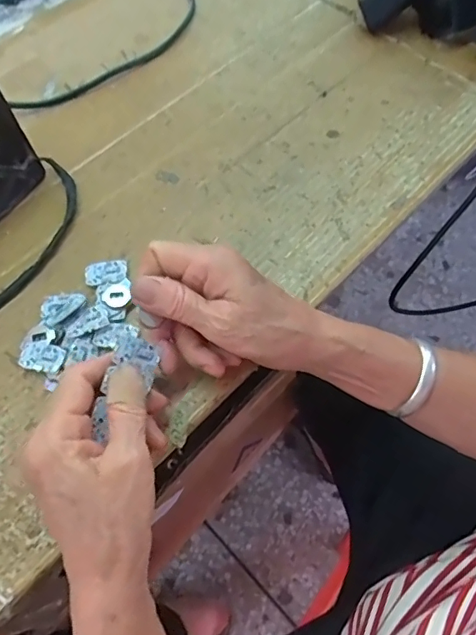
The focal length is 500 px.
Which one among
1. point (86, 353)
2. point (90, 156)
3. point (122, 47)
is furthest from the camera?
point (122, 47)

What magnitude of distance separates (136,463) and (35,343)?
13.8 cm

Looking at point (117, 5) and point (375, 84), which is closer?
point (375, 84)

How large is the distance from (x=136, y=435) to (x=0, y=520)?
0.374 ft

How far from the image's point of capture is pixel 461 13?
0.450 m

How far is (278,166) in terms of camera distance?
415 millimetres

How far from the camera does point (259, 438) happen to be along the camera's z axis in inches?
41.80

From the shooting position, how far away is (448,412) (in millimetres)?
339

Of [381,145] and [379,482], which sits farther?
[379,482]

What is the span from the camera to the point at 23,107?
0.446 metres

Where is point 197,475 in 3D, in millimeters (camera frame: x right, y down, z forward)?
(-80, 324, 1042)

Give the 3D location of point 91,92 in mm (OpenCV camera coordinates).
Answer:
(-132, -204, 459)

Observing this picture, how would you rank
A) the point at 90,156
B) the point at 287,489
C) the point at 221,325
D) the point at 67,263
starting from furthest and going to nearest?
1. the point at 287,489
2. the point at 90,156
3. the point at 67,263
4. the point at 221,325

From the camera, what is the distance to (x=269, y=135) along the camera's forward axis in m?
0.430

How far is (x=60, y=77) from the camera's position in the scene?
46.6 cm

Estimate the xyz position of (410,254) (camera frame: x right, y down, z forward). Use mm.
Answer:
(455, -166, 1284)

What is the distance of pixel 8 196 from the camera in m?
0.399

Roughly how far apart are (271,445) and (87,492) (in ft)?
2.752

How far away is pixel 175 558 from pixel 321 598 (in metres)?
0.287

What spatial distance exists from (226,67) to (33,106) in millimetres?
177

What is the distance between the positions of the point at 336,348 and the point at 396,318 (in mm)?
968

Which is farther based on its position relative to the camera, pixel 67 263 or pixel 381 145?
pixel 381 145

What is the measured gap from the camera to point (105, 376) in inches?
11.47
